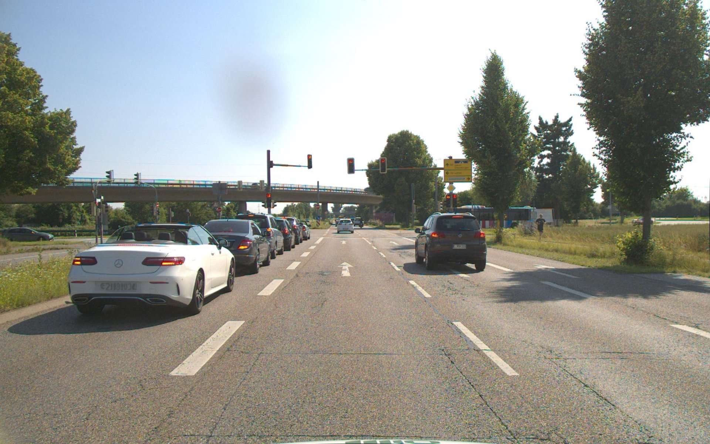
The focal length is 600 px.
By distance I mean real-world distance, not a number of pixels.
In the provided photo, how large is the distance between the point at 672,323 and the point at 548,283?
5291 mm

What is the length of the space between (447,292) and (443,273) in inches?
164

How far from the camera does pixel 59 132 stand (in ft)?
133

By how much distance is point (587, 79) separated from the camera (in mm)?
22376

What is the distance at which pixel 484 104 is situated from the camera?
39.8 m

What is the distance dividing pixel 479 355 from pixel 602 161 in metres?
17.0

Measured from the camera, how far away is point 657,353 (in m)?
6.87

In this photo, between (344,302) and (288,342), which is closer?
(288,342)

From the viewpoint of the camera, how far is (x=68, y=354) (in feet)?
21.6

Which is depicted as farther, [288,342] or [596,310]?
[596,310]

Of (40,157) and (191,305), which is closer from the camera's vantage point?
(191,305)

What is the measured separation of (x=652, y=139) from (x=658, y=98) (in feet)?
4.48

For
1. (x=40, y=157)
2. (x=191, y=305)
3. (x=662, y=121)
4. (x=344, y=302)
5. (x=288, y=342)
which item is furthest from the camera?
(x=40, y=157)

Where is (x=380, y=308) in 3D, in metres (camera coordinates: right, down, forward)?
(0.33, 1.46, 10.12)

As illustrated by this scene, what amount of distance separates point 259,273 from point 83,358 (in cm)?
996

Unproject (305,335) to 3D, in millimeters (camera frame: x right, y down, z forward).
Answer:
(-727, 1454, 7814)

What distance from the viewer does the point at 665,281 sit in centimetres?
1547

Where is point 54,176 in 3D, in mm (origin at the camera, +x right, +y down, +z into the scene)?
(-20574, -2703, 40083)

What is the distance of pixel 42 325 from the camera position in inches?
324

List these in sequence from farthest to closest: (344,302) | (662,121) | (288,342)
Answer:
(662,121), (344,302), (288,342)

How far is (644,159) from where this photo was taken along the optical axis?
2057 cm

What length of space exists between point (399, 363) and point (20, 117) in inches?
1532

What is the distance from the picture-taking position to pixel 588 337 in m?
7.75
